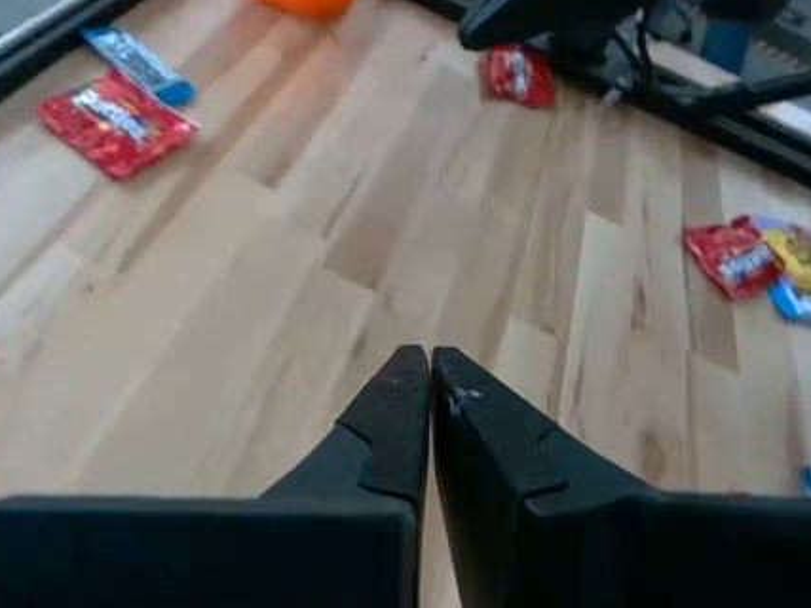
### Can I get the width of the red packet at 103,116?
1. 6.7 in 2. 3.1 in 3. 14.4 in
2.

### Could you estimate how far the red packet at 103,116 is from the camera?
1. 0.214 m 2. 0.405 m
2.

